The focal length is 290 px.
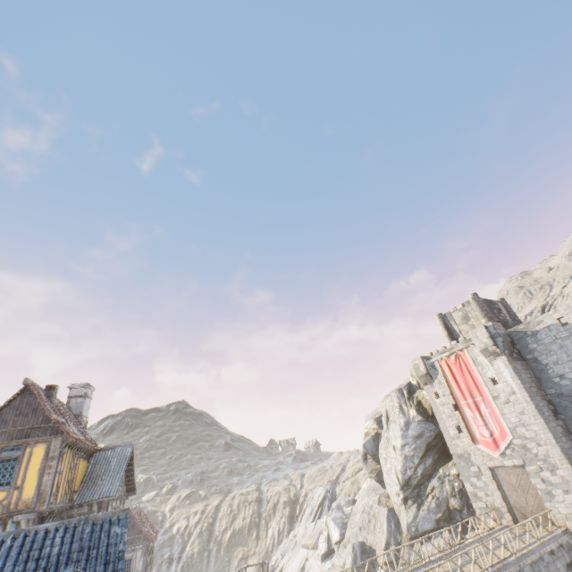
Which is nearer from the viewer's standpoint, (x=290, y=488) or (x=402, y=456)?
(x=402, y=456)

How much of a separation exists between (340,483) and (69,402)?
59.3 metres

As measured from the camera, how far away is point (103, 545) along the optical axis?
265 inches

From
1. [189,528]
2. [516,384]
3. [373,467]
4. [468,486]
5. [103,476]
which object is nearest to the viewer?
[103,476]

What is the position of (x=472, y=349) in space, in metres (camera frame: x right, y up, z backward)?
(17.69, -6.07, -27.16)

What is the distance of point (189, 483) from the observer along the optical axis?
7575 centimetres

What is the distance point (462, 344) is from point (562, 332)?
289 inches

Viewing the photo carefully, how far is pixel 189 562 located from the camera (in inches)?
1873

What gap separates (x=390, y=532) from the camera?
32156 mm

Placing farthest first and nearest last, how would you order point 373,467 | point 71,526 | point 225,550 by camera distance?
point 225,550
point 373,467
point 71,526

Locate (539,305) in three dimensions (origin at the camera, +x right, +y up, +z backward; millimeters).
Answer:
(55454, -4206, -62594)

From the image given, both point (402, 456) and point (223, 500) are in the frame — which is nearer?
point (402, 456)

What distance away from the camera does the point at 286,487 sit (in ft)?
217

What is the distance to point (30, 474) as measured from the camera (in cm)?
1380

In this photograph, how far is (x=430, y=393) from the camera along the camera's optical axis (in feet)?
99.6

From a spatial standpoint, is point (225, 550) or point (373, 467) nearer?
point (373, 467)

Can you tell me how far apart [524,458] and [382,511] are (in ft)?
64.7

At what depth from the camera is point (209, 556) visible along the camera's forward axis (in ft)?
162

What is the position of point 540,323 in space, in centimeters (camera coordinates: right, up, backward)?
(2242, -335, -2522)

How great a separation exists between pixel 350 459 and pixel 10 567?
84772mm

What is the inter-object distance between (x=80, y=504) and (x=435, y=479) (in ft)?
102

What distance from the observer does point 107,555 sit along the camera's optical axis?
660cm

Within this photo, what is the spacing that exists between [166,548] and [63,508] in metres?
50.6
